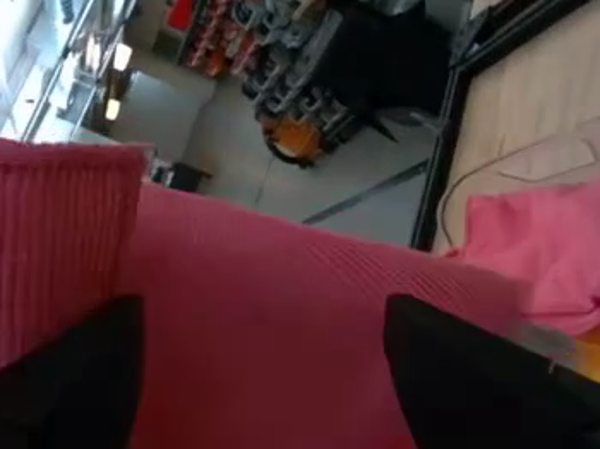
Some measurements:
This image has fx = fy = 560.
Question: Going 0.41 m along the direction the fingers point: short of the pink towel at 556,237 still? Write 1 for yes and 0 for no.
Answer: 0

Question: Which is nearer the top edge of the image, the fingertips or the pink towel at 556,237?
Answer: the pink towel at 556,237

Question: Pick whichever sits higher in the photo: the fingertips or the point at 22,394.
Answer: the fingertips

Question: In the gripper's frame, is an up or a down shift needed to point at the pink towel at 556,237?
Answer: down

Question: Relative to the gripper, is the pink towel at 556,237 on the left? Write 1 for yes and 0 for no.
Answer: 0

